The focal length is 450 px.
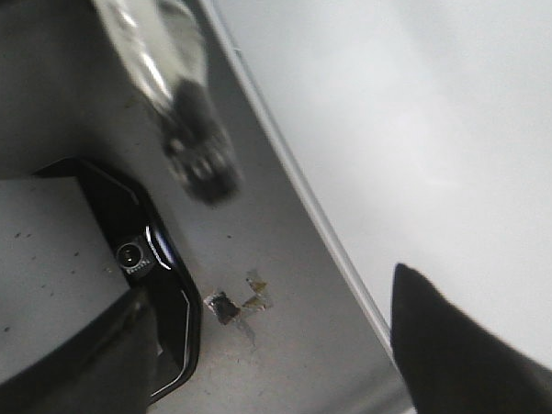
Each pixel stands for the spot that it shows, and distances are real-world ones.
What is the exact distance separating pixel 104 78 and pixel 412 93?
3.107 ft

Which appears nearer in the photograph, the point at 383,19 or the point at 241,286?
the point at 383,19

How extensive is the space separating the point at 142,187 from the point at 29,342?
53.6 cm

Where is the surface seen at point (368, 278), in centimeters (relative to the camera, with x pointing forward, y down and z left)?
(39.8, 6.2, -8.1)

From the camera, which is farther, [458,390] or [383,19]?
[383,19]

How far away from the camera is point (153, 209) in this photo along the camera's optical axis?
40.42 inches

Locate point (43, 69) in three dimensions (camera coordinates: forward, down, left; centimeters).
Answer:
(106.0, -32.6, 54.9)

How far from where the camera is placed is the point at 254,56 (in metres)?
0.407

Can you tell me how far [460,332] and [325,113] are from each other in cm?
30.2

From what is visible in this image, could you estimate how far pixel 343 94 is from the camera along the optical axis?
1.155 ft

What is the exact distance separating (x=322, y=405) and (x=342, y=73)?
0.868 metres

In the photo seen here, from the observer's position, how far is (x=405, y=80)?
1.023 feet

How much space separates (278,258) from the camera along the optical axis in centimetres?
105.2

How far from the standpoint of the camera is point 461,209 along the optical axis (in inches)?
12.37

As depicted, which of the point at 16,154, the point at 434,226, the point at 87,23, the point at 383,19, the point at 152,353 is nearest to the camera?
the point at 152,353

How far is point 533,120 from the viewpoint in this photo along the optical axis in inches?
10.40

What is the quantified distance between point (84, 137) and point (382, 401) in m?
0.908

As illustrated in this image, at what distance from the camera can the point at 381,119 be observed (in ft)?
1.101

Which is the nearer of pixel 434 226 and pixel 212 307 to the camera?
pixel 434 226

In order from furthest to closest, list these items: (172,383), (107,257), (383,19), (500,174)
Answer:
(172,383) > (107,257) > (383,19) > (500,174)

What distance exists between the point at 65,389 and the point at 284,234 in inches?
39.00

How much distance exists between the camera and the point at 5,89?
1038mm

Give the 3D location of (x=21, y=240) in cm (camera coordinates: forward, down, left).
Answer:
(62.5, 4.7, 35.1)
